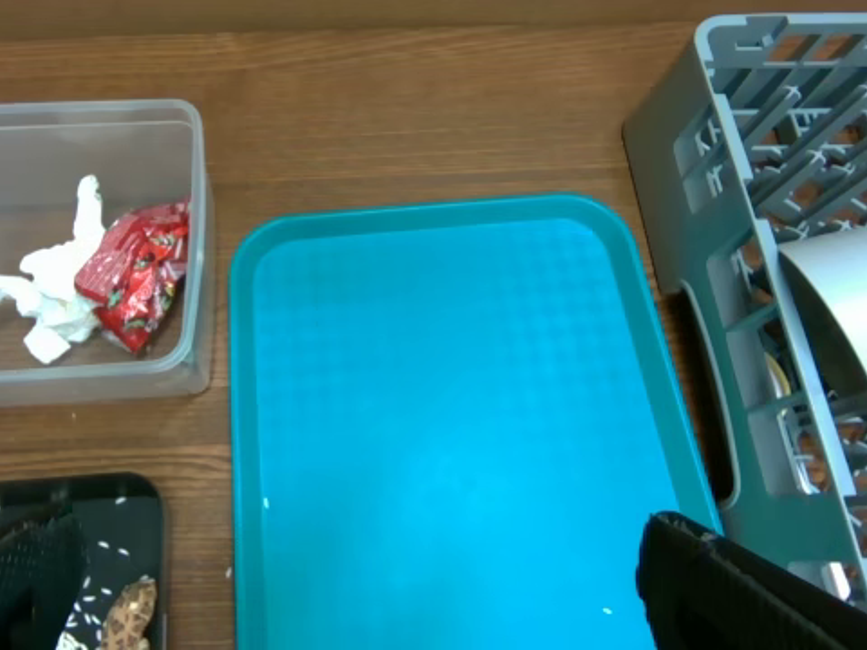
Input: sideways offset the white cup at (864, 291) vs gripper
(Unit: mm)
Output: 261 mm right.
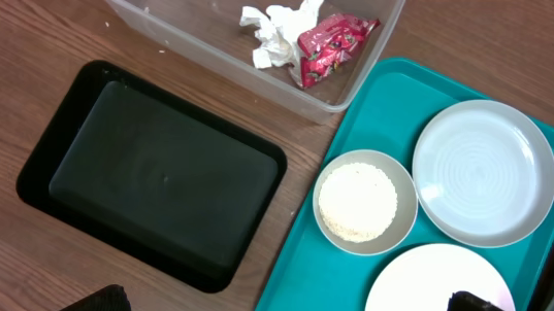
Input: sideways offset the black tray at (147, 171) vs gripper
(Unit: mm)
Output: 178 mm left.
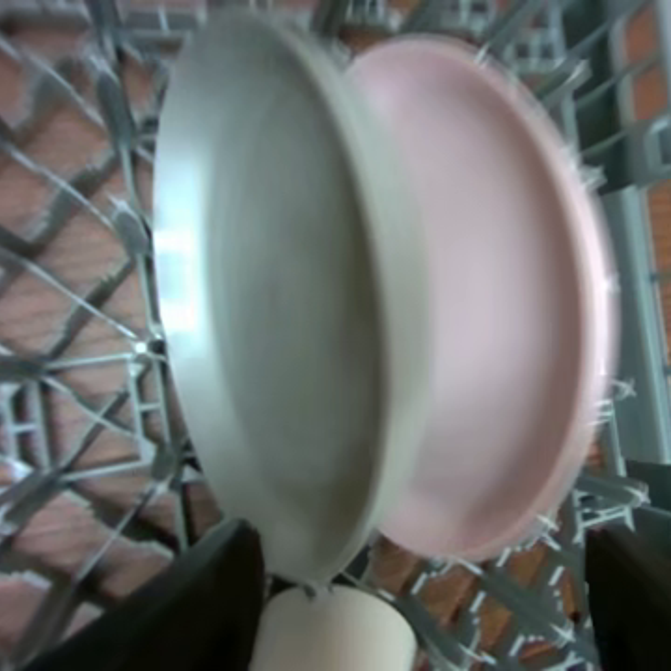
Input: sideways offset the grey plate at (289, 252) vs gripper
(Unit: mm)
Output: 47 mm left.
